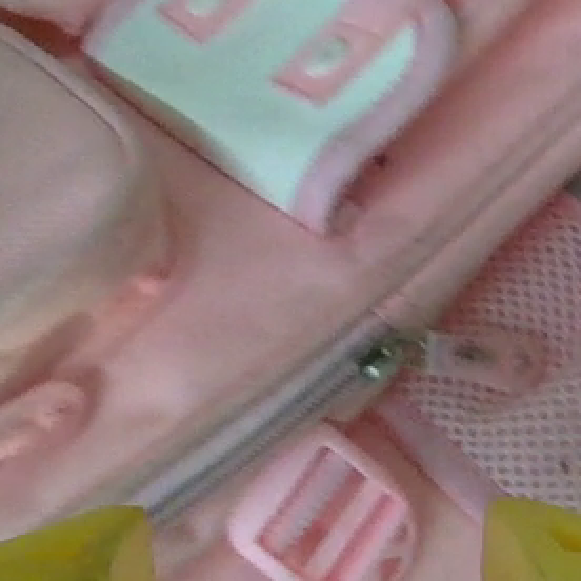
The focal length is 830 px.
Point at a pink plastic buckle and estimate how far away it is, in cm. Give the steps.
Position in the image: (323, 527)
Opposite edges: (264, 473), (397, 580)
Apparent size = √((397 - 264)² + (580 - 473)²) = 171 px
True size ≈ 3.6 cm
Depth = focal length · true size / apparent size = 830 · 3.6 / 171 = 17.5 cm
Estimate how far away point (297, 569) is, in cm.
17.6
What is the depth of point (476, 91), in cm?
21.0
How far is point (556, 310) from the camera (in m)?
0.208
